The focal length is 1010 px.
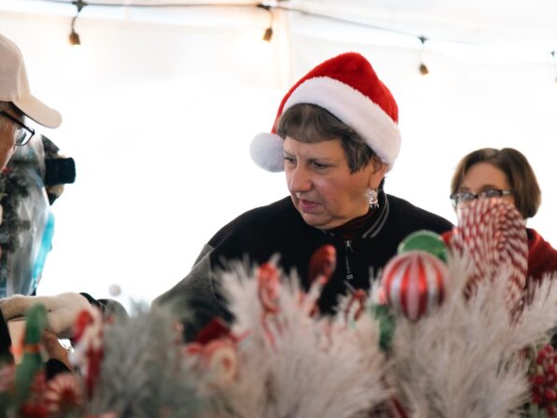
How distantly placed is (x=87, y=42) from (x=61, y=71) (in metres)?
0.15

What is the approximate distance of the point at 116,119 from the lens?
3807 millimetres

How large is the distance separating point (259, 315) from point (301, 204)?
1009 millimetres

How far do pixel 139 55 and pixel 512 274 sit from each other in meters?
2.84

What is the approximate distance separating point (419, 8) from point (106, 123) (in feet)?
5.24

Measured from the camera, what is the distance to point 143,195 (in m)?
3.92

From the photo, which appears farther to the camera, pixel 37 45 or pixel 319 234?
pixel 37 45

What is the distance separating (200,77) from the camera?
13.0ft

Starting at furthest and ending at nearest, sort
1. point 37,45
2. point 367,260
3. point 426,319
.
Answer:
point 37,45, point 367,260, point 426,319

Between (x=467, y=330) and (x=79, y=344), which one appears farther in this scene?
(x=467, y=330)

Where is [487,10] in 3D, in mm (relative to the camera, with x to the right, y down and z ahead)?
(973, -923, 4695)

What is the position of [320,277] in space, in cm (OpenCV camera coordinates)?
(4, 7, 98)

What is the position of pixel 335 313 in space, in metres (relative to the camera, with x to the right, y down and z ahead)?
(0.10, 0.18, 1.73)

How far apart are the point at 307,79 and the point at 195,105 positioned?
207cm

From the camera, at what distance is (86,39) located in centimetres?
368

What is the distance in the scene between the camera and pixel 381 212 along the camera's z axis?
196cm

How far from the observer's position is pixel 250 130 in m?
4.12

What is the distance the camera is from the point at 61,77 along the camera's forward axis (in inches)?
143

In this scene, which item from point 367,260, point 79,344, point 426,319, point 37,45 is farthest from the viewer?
point 37,45

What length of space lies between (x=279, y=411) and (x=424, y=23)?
3.97 meters

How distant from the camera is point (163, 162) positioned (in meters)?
3.97

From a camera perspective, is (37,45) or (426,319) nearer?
(426,319)

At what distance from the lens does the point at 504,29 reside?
192 inches
